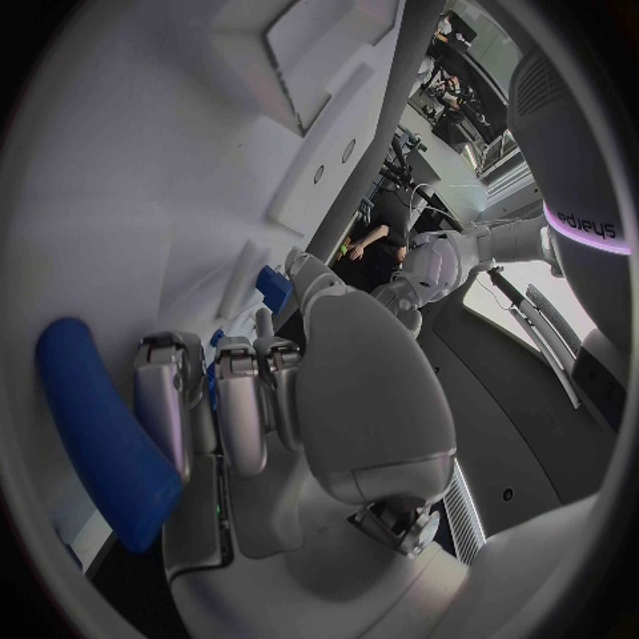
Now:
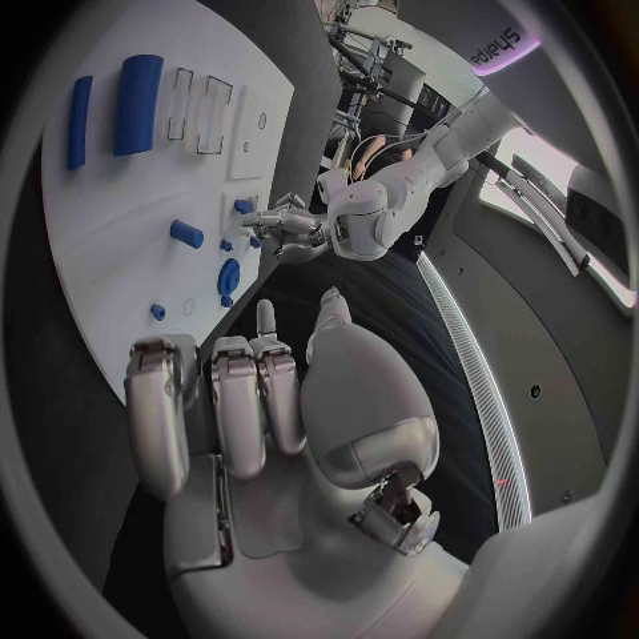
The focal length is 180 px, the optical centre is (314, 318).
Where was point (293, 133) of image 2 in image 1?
[343, 193]
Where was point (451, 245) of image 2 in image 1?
[430, 342]
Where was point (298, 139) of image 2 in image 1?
[343, 202]
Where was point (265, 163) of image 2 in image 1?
[316, 217]
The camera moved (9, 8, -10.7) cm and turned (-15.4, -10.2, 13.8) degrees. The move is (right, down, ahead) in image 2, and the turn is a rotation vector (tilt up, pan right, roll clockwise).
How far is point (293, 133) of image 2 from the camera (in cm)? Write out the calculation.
In image 1: (343, 193)
Lens distortion: too large to triangulate
Depth ≈ 32.0 cm
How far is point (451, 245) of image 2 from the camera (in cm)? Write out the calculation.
In image 1: (430, 342)
Lens distortion: too large to triangulate
Depth ≈ 208.5 cm
